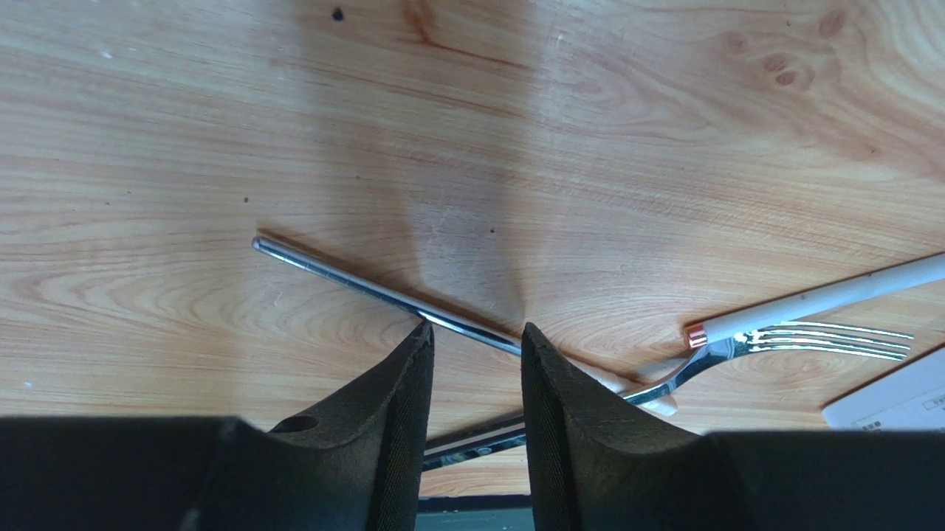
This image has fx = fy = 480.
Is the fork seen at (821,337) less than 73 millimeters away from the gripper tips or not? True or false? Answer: False.
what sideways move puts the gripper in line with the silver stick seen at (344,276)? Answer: 0.035 meters to the left.
